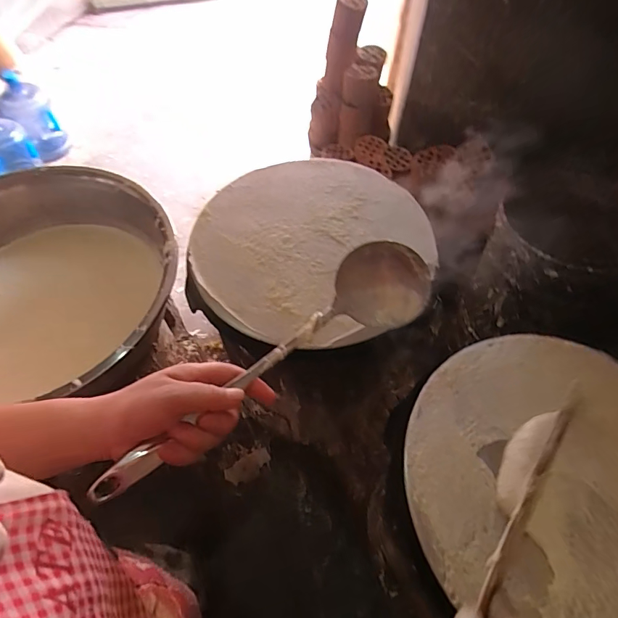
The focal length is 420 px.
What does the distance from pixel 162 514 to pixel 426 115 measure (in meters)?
1.545

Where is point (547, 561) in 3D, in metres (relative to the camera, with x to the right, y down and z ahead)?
(0.246, 0.261, 0.439)

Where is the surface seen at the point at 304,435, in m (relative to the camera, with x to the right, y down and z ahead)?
(-0.011, 0.283, 0.950)

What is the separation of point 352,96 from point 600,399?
1.230 meters

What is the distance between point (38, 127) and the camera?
211.5 centimetres

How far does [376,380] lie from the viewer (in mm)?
771

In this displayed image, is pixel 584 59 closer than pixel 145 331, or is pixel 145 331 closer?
pixel 145 331

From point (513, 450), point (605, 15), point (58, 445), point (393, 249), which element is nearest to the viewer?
point (58, 445)

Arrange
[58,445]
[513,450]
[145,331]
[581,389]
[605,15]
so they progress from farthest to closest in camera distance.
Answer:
[605,15]
[145,331]
[581,389]
[513,450]
[58,445]

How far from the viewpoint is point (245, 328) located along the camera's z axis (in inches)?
23.56

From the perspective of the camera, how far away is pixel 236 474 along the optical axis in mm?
1333

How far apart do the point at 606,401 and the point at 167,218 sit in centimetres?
80.4

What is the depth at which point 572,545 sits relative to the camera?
44.6cm

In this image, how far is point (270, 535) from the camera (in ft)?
4.177

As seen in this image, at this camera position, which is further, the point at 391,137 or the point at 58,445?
the point at 391,137

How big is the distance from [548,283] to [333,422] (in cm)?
52.4

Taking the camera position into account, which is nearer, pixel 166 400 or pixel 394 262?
pixel 166 400

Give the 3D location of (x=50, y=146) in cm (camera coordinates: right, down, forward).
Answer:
(-135.2, -85.1, 222.0)

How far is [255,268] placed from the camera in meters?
0.648

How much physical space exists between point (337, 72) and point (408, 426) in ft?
4.202

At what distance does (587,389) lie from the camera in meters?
0.540

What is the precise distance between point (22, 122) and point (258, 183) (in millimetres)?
2021

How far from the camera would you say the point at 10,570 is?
0.219 meters
